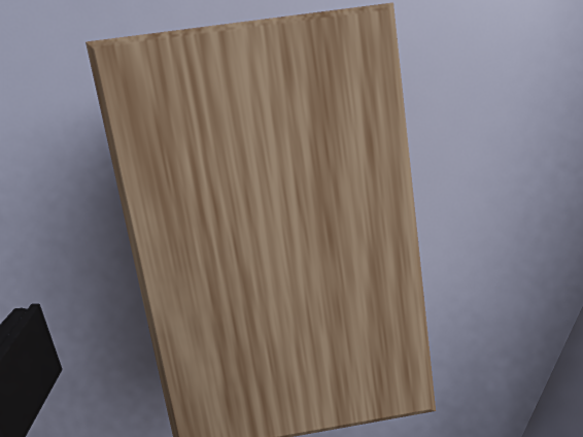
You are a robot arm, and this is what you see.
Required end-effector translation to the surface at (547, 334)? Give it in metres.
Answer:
0.055 m to the right, 0.049 m down and 0.057 m forward in the gripper frame.
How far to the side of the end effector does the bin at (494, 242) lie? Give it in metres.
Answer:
Approximately 0.037 m to the right.
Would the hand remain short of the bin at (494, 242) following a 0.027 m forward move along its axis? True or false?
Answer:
True
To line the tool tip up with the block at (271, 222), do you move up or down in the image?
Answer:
Camera frame says up.
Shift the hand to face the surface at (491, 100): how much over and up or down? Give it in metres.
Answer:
Translate 0.034 m to the right and 0.014 m up.
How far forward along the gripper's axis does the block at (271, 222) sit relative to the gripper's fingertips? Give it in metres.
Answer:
About 0.006 m along the axis.
